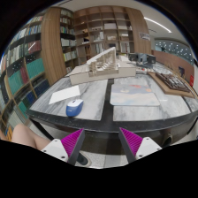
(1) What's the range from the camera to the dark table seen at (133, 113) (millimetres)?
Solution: 284 mm
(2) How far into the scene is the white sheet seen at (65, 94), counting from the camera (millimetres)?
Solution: 463 mm
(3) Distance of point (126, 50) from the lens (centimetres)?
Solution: 523.0 cm
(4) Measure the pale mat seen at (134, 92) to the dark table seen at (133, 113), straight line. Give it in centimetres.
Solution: 16.8 cm
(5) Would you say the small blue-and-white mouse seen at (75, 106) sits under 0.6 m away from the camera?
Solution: Yes
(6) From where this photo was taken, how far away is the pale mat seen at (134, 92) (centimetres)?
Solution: 40.5 cm
